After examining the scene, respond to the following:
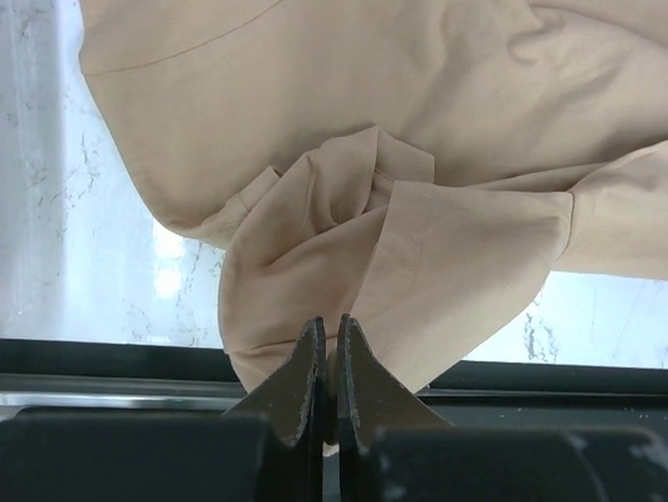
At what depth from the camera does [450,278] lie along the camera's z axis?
272 millimetres

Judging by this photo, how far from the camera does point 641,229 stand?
306 mm

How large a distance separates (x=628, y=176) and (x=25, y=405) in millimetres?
407

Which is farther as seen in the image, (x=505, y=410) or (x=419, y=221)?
(x=505, y=410)

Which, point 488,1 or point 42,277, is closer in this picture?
point 488,1

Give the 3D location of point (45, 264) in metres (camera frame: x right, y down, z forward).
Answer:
(-0.167, 0.008, 0.282)

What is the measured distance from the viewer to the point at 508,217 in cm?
28.5

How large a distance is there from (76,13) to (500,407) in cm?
37.3

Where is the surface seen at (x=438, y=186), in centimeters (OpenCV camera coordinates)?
(6.1, -3.8, 28.8)

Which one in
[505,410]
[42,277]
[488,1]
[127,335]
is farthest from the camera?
[505,410]

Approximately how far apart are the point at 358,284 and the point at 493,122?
122mm

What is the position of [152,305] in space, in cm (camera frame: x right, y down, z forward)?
(-11.2, 3.4, 30.1)

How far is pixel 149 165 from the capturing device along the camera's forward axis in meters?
0.27

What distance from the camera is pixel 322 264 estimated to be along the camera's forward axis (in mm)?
281

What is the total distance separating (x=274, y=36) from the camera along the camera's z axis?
257 mm

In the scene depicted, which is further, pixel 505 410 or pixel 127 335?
pixel 505 410

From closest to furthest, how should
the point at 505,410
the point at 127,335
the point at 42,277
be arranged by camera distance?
1. the point at 42,277
2. the point at 127,335
3. the point at 505,410

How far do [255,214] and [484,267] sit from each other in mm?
131

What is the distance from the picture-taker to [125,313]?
0.983ft

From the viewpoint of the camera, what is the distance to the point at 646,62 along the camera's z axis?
0.28 metres

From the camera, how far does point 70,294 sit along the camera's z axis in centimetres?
29.0

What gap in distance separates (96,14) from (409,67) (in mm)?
161

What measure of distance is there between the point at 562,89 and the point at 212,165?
0.21 meters
